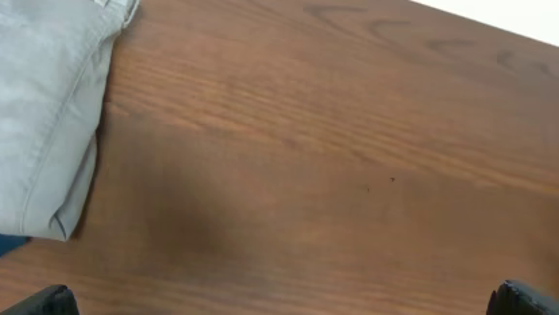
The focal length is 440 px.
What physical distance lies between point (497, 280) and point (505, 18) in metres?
0.50

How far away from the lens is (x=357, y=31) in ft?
2.05

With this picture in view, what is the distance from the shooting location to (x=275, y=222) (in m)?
0.42

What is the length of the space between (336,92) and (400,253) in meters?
0.21

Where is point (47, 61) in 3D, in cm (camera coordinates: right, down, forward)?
(-18.8, -7.8, 35.4)

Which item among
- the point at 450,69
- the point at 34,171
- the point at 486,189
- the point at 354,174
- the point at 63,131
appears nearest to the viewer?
the point at 34,171

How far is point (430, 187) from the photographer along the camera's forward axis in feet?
1.66

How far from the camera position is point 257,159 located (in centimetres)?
45.0

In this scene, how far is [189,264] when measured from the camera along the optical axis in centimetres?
36.9

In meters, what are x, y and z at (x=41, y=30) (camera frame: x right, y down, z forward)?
(-0.203, -0.109, 0.372)

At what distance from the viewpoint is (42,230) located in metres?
0.30

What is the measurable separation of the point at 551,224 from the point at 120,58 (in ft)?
1.79

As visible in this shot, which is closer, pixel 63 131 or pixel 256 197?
pixel 63 131

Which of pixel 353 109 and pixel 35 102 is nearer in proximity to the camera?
pixel 35 102

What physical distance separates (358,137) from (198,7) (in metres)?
0.26

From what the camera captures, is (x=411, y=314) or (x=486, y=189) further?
(x=486, y=189)

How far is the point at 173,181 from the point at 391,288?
0.23 m

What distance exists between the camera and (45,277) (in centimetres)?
33.0

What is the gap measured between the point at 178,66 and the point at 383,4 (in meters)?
0.37

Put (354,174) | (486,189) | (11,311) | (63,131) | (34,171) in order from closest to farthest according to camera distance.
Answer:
(11,311)
(34,171)
(63,131)
(354,174)
(486,189)

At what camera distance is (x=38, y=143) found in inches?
12.55

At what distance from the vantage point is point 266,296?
1.232ft

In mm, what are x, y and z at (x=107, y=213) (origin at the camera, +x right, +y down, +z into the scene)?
(-145, 47, 371)
